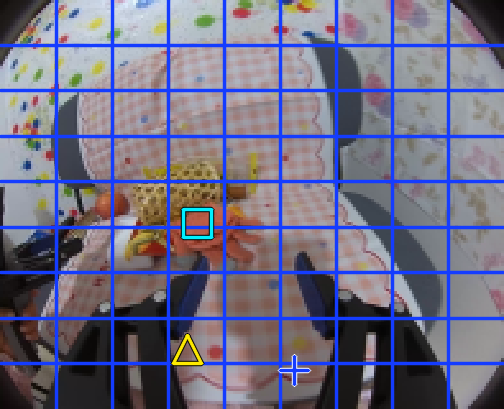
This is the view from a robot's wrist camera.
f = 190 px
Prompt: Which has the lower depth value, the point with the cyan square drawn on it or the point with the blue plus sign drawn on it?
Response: the point with the blue plus sign drawn on it

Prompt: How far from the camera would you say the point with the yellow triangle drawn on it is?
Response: That's 15.5 cm.

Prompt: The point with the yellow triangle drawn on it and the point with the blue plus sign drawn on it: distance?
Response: Roughly 10.9 cm.

